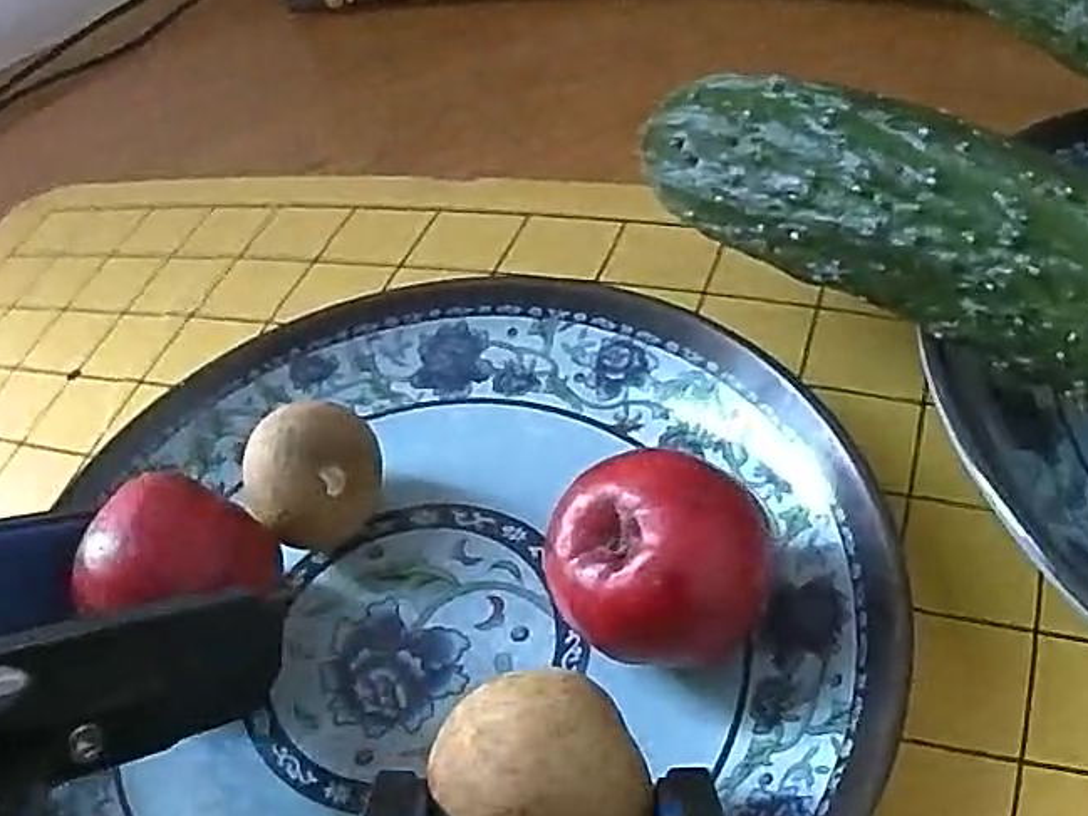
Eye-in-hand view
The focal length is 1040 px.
### If the robot turned its wrist camera as little as possible so that the tan round fruit at [309, 471] just slipped out of view, would it turn right or left?
Right

### If a tool must reach the red apple from the side facing the tan round fruit at [309, 471], is that right or left, from the camera's view?
Left

